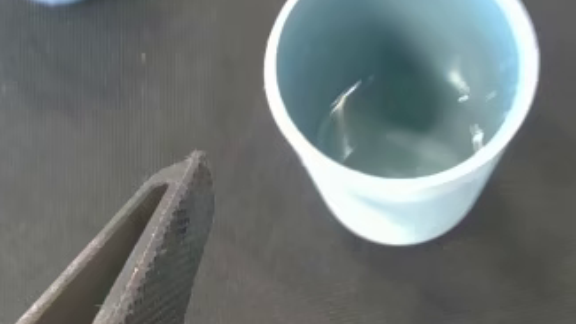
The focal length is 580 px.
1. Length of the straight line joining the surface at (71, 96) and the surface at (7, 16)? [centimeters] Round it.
about 6 centimeters
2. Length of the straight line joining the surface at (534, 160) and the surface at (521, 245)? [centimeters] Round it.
about 4 centimeters
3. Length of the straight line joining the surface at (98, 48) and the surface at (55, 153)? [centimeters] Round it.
about 5 centimeters
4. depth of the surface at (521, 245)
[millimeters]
about 224 millimeters
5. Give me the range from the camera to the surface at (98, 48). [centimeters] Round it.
about 29 centimeters
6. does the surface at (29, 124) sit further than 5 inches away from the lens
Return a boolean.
true
